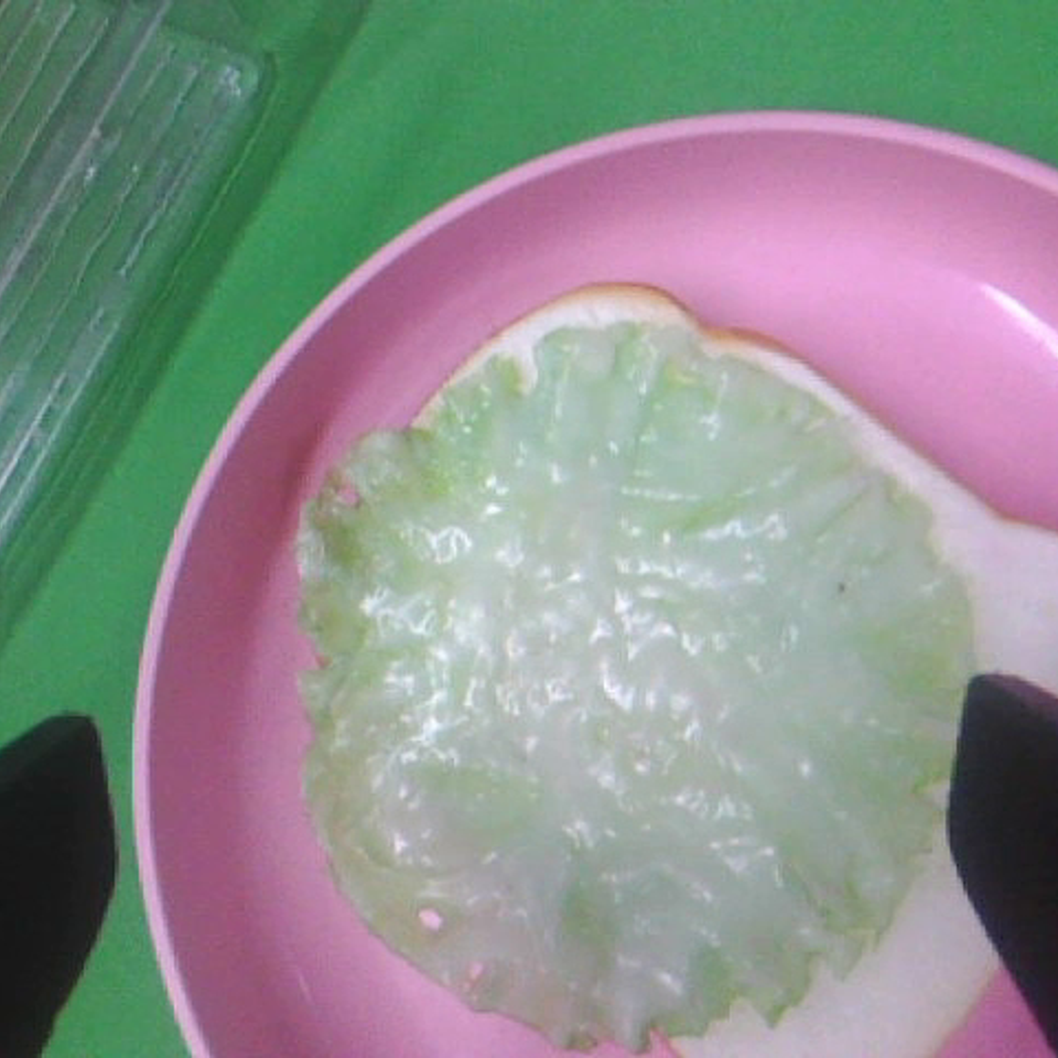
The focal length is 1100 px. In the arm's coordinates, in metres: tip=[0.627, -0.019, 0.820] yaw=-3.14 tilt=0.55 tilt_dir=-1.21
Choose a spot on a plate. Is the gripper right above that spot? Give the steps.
Plate: pixel (1017, 320)
Going straight down, the gripper lands at: (584, 732)
Error right in the picture ≈ 0.075 m
Error up in the picture ≈ 0.073 m
Picture right, in the arm's axes = (cos(yaw), sin(yaw)) = (cos(-3.14), sin(-3.14)) = (-1.000, -0.002)
Picture up, in the arm's axes = (-sin(yaw), cos(yaw)) = (0.002, -1.000)
Move = error right · picture right + error up · picture up = 0.075 · (-1.000, -0.002) + 0.073 · (0.002, -1.000) = (-0.075, -0.073) m
Goal = tip + move = (0.627, -0.019) + (-0.075, -0.073) = (0.552, -0.092) m
Distance to move = √((-0.075)² + (-0.073)²) = 0.105 m
Lined up (within 0.02 m)? 0.105 ≥ 0.02, so no
